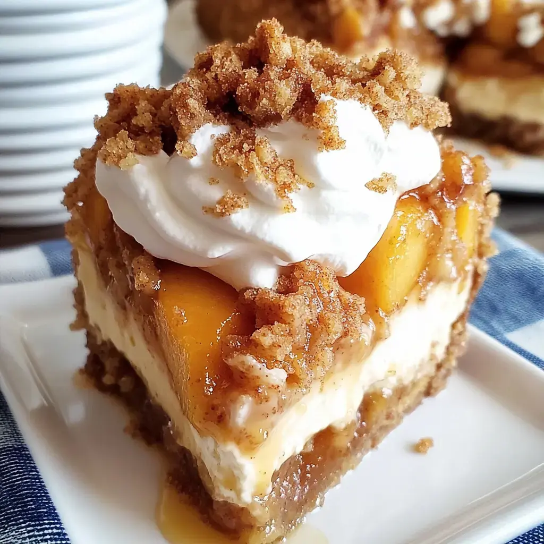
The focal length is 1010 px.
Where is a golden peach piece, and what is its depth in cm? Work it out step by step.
Position in the image: (197, 330)
Opposite edges: (190, 266), (205, 418)
Apparent size = √((205 − 190)² + (418 − 266)²) = 153 px
Actual size ≈ 3.3 cm
Distance from the camera = focal length × actual size ÷ apparent size = 1010 × 3.3 ÷ 153 = 21.8 cm
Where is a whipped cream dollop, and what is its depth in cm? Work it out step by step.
Position in the image: (265, 219)
Opposite edges: (115, 222), (436, 173)
Apparent size = √((436 − 115)² + (222 − 173)²) = 325 px
Actual size ≈ 7.2 cm
Distance from the camera = focal length × actual size ÷ apparent size = 1010 × 7.2 ÷ 325 = 22.4 cm
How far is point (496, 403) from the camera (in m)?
0.28
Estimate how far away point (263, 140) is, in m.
0.22
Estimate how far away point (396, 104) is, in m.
0.24
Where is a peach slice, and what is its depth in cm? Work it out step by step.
Position in the image: (393, 258)
Opposite edges: (367, 308), (423, 205)
Apparent size = √((423 − 367)² + (308 − 205)²) = 117 px
Actual size ≈ 2.8 cm
Distance from the camera = focal length × actual size ÷ apparent size = 1010 × 2.8 ÷ 117 = 24.2 cm
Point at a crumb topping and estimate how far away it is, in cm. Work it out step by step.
Position in the image: (264, 101)
Opposite edges: (95, 122), (419, 79)
Apparent size = √((419 − 95)² + (122 − 79)²) = 327 px
Actual size ≈ 7.6 cm
Distance from the camera = focal length × actual size ÷ apparent size = 1010 × 7.6 ÷ 327 = 23.5 cm
